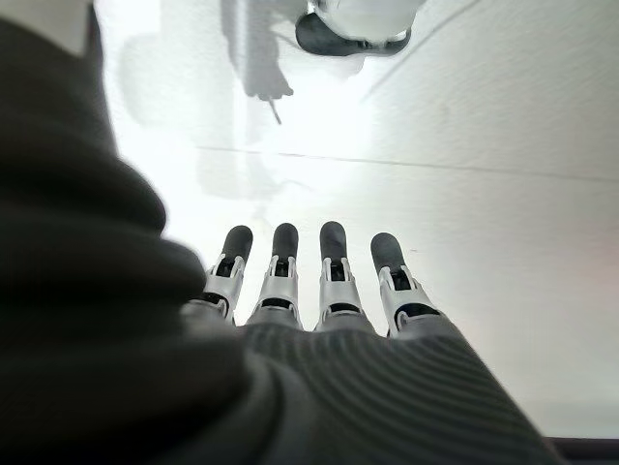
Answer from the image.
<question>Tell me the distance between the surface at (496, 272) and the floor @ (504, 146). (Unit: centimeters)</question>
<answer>26.1 centimeters</answer>
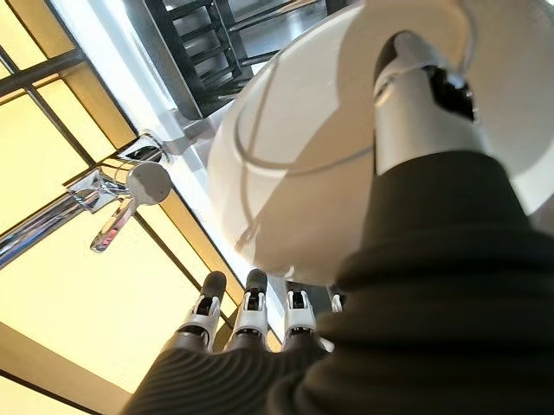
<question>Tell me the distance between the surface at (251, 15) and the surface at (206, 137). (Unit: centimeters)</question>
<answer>12.4 centimeters</answer>
